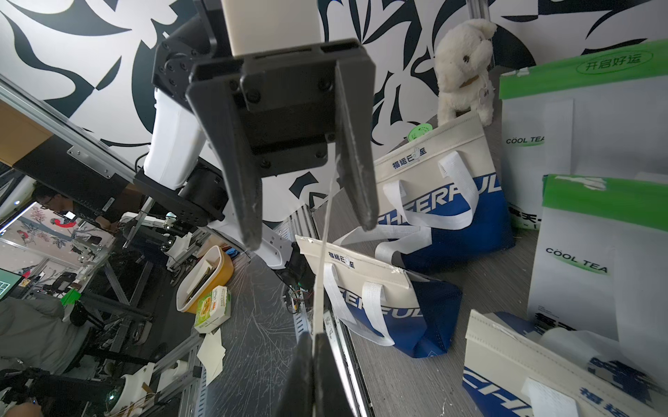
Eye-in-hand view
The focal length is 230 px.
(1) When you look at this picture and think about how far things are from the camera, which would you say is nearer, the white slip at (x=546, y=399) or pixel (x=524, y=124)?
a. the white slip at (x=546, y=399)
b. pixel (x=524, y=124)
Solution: a.
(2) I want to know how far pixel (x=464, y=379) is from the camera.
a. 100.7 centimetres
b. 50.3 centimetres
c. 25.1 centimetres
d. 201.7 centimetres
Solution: c.
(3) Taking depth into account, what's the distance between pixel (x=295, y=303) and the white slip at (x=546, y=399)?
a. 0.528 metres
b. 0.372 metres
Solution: a.
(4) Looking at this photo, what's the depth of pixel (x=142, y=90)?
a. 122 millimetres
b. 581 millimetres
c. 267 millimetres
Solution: b.
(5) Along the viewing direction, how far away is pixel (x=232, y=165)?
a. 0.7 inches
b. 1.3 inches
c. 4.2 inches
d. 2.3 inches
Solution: c.
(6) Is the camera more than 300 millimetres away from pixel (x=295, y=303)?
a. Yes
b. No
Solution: a.
